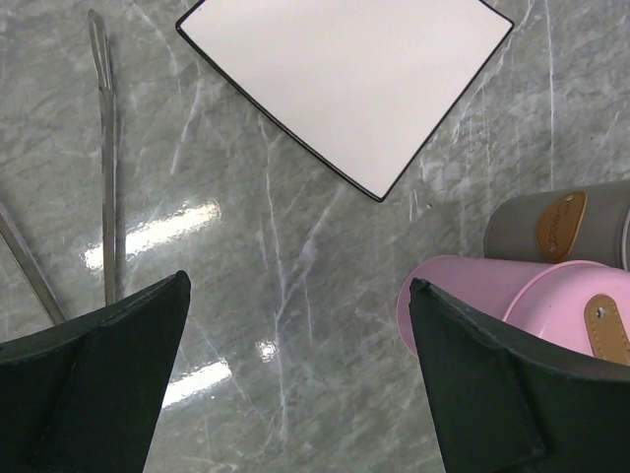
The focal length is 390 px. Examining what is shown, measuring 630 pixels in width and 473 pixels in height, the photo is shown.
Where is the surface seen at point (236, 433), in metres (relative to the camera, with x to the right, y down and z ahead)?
(-0.065, 0.164, 0.324)

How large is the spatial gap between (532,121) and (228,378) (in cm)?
38.0

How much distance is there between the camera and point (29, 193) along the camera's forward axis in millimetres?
293

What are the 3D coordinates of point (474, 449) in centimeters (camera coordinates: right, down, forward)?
(3.8, 4.9, 8.9)

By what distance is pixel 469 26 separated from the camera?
1.148 feet

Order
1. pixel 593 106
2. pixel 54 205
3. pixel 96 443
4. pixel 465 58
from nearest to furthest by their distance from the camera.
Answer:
1. pixel 96 443
2. pixel 54 205
3. pixel 465 58
4. pixel 593 106

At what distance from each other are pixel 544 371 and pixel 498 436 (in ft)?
0.074

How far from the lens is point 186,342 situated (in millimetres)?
316

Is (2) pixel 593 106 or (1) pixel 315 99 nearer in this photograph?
(1) pixel 315 99

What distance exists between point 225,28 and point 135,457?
30.5 cm

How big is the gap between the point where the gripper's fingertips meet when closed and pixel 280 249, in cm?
18.5

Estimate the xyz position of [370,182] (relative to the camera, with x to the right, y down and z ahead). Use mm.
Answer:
(48, -47, 325)

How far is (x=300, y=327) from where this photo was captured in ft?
1.102

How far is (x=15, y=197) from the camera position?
29.1 centimetres

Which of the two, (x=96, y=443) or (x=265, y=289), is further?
(x=265, y=289)

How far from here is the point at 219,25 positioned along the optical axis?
304mm

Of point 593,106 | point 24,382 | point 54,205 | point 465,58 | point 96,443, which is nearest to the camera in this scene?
point 24,382

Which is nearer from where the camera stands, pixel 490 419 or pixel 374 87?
pixel 490 419

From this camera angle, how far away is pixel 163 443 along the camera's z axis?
1.024 ft

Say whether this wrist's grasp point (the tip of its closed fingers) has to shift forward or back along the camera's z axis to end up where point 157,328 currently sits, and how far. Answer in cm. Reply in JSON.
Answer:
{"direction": "back", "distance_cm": 2.8}

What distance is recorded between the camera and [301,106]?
0.321 m

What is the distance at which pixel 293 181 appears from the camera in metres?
0.335

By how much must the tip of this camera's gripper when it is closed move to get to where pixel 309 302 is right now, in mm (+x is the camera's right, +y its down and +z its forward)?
(2, 37, 188)

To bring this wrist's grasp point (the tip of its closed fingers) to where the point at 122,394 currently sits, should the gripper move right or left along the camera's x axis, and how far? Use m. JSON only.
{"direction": "left", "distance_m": 0.044}

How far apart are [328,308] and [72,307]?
0.677ft

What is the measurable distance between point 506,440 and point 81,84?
1.167 ft

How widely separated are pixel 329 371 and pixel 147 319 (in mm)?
254
